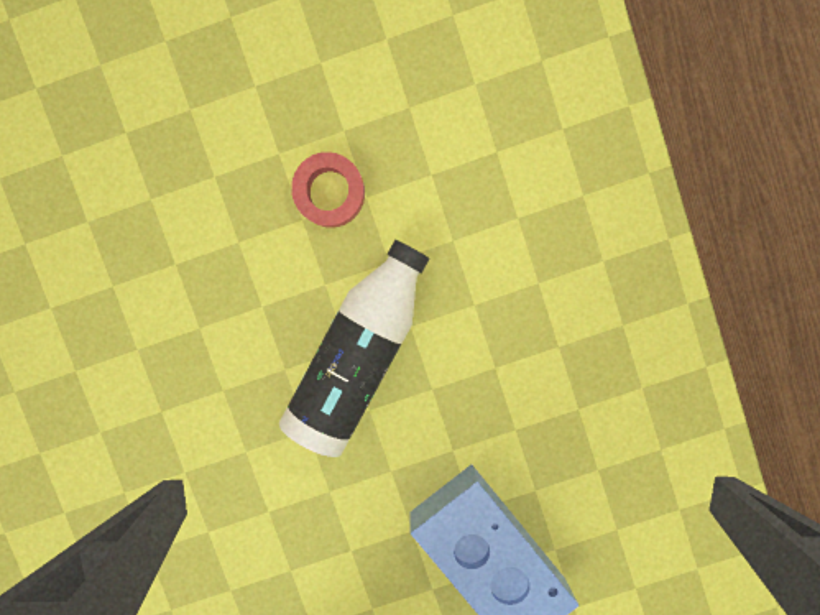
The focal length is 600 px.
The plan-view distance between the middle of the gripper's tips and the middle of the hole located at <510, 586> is 199 mm.
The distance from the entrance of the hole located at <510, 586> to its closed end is 6 mm.
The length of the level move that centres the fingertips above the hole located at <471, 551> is 165 mm.
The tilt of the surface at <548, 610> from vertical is 90°.
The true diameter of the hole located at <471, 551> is 28 mm.
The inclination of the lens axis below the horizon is 88°.
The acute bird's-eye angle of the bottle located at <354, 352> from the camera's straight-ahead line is 27°.
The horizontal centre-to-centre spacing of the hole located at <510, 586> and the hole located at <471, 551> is 40 mm.
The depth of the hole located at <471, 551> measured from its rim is 10 mm.
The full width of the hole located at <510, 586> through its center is 30 mm.
